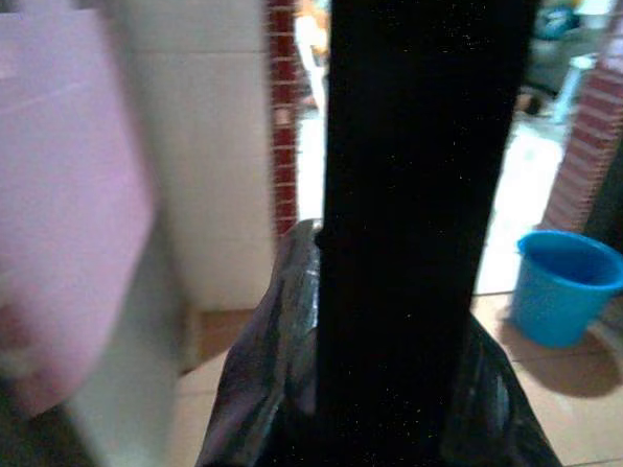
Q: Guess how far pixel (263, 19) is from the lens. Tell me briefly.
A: Relative to the camera, pixel (263, 19) sits at a depth of 84.9cm.
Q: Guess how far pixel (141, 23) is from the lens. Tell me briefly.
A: Relative to the camera, pixel (141, 23) sits at a depth of 84.7cm.
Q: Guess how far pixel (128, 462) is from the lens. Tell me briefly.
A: Relative to the camera, pixel (128, 462) sits at a depth of 66.4cm.
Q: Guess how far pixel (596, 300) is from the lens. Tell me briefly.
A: Relative to the camera, pixel (596, 300) sits at a depth of 97.6cm.
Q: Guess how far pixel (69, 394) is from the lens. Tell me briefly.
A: Relative to the camera, pixel (69, 394) sits at a depth of 49.3cm.
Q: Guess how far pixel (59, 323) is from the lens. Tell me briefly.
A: Relative to the camera, pixel (59, 323) sits at a depth of 47.3cm.
